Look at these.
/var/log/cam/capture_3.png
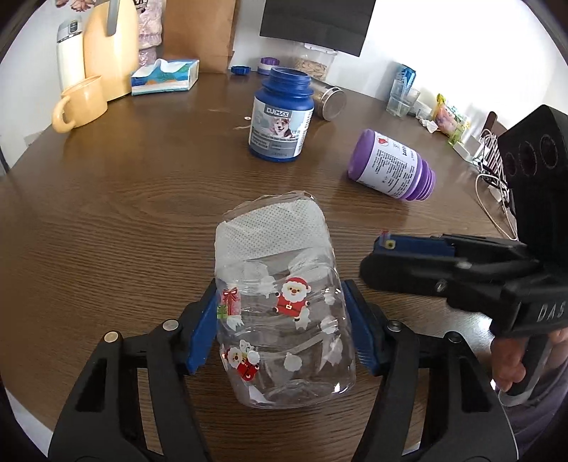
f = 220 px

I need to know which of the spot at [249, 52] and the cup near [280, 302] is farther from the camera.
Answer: the spot at [249, 52]
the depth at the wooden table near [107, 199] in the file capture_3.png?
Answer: It's about 161mm away.
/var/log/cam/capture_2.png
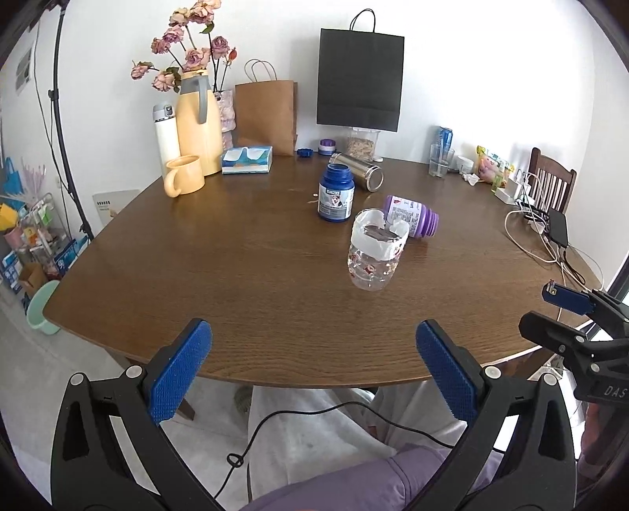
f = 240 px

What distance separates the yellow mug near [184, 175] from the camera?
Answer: Approximately 493mm.
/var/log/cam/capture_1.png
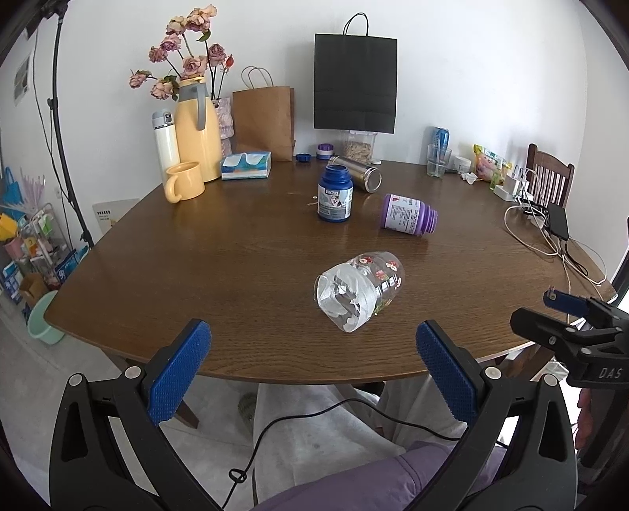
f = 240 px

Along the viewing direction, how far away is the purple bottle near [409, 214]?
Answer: Its depth is about 386mm.
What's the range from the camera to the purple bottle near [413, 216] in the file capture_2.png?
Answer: 379mm, roughly.
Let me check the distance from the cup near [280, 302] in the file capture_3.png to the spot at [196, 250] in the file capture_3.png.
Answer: Best guess: 96mm.
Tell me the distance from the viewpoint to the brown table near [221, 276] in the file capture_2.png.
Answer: About 321mm from the camera.
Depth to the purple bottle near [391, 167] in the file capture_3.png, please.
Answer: The purple bottle near [391, 167] in the file capture_3.png sits about 199mm away.
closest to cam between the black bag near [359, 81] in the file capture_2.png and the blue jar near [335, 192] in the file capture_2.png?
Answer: The blue jar sits closer.
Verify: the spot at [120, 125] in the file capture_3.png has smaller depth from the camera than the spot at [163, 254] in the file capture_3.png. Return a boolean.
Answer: false
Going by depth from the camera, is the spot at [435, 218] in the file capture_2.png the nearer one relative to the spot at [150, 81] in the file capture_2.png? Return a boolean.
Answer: true
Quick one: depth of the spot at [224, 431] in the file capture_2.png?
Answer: 711mm.
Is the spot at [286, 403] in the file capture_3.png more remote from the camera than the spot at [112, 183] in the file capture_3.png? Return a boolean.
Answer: false
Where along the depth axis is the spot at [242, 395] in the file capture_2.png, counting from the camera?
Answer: Its depth is about 850mm.
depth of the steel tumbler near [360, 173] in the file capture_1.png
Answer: 548mm from the camera.
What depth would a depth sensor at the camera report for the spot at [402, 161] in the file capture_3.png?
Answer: It's about 196mm away.
